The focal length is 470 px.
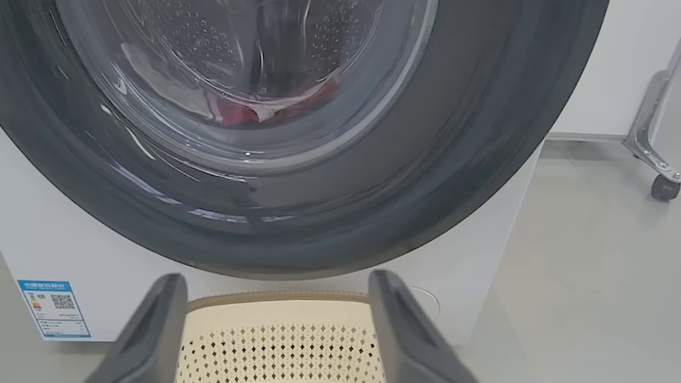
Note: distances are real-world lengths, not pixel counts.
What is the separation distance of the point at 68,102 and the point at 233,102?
0.489ft

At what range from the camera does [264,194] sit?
0.406m

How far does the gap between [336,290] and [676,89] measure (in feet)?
5.138

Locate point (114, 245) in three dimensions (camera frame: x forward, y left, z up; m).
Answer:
(0.467, 0.239, -0.058)

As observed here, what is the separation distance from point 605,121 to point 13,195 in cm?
113.7

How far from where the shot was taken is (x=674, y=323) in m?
0.730

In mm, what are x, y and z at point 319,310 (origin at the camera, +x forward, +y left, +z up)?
(510, 23, -131)

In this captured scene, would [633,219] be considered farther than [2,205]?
Yes

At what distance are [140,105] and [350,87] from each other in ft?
0.616

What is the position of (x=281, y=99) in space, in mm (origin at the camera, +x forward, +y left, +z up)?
(447, 57, 88)

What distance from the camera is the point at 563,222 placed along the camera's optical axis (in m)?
0.930

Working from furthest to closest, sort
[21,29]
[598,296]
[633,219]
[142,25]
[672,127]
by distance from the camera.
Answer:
[672,127] → [633,219] → [598,296] → [142,25] → [21,29]

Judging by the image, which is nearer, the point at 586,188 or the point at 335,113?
the point at 335,113

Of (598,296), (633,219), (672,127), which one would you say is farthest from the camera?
(672,127)

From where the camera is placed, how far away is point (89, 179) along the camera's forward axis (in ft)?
1.249

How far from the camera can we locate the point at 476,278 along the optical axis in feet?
1.787

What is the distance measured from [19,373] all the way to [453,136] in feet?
1.911

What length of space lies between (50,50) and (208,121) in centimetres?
14.6

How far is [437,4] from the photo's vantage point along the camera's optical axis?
0.373 m

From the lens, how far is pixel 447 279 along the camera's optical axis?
1.766 ft

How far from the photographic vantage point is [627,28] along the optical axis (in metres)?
0.979

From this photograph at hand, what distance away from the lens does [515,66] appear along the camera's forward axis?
1.205 feet

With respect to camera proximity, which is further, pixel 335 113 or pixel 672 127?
pixel 672 127
